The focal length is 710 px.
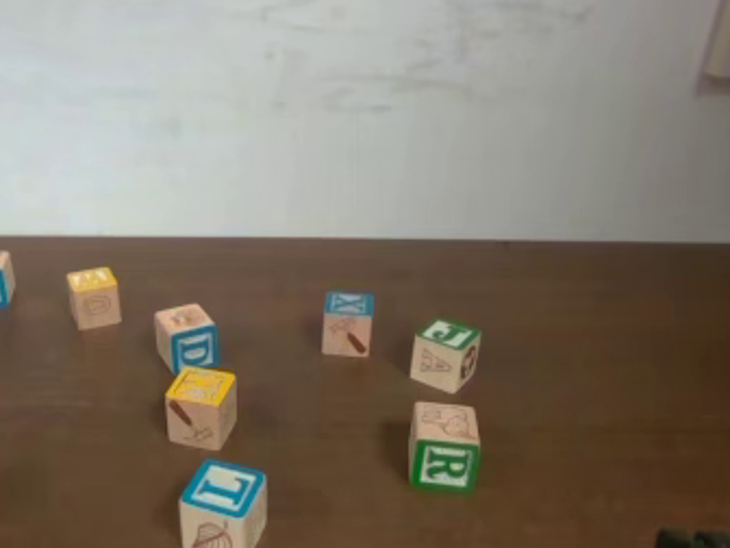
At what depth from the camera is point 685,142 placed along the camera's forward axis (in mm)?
675

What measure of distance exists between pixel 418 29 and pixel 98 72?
25.9cm

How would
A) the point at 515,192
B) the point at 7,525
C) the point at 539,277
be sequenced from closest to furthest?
the point at 7,525 → the point at 539,277 → the point at 515,192

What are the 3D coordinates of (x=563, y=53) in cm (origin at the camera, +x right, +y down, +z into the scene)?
(15.8, -17.9, 62.2)

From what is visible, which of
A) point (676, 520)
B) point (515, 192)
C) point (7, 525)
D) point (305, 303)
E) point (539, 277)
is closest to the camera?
point (7, 525)

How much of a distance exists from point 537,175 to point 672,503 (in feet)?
1.166

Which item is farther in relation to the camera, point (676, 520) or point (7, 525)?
point (676, 520)

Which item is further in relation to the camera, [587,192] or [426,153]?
[587,192]

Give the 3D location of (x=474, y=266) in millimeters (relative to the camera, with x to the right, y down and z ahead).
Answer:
(88, -5, 611)

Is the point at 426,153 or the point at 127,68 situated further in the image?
the point at 426,153

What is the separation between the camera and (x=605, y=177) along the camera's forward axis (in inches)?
26.65

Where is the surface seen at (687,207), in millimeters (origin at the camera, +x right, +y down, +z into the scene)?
(288, -59, 702)

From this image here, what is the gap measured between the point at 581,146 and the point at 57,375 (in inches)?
18.91

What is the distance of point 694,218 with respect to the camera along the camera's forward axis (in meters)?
0.707

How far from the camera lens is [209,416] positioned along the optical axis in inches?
14.22

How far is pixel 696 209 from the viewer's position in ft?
2.309

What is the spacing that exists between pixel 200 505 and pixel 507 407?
0.683ft

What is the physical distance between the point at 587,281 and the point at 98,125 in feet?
1.376

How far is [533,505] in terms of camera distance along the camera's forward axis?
0.357 metres

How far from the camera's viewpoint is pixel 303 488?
1.148ft

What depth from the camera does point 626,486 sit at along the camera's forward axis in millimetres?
376

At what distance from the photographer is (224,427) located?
0.371 meters

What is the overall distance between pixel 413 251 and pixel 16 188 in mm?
354
